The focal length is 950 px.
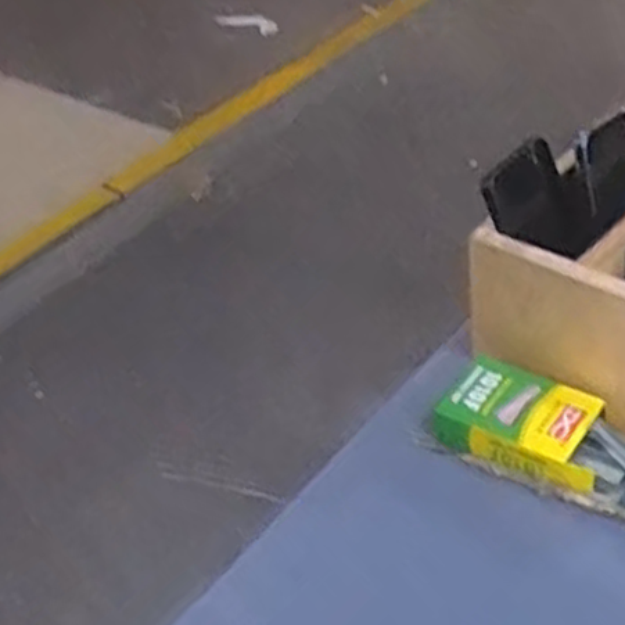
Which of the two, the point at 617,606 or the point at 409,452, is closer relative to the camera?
the point at 617,606

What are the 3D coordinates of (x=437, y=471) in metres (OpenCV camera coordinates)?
(0.093, 0.119, 0.701)

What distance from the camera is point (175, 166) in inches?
100.70

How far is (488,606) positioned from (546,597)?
0.131ft

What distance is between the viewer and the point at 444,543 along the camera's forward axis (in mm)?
667

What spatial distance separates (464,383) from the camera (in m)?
0.736

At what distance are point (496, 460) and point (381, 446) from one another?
87 millimetres

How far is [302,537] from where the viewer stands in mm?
687

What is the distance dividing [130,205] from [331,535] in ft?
6.009

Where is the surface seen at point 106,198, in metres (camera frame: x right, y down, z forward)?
(-0.514, -0.283, 2.420)

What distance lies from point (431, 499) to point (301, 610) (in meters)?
0.123

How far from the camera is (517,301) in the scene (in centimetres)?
71.4

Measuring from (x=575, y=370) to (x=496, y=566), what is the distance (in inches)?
6.51

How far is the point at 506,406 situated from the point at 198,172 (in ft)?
6.324

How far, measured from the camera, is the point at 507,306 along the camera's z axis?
2.378ft

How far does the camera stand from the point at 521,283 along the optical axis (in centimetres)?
69.8

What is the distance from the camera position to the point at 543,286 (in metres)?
0.683

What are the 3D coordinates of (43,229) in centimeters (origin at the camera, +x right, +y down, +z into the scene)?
(-67.3, -20.7, 243.3)

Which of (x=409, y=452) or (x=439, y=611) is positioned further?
(x=409, y=452)

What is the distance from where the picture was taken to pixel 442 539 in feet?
2.197
